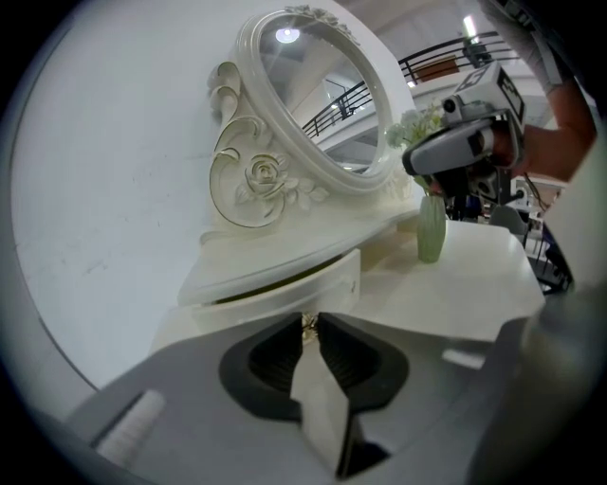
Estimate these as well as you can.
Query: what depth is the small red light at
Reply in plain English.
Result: I don't see any small red light in this image.
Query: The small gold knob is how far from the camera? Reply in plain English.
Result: That's 10.4 centimeters.
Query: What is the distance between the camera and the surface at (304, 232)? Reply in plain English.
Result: It's about 26.9 centimeters away.
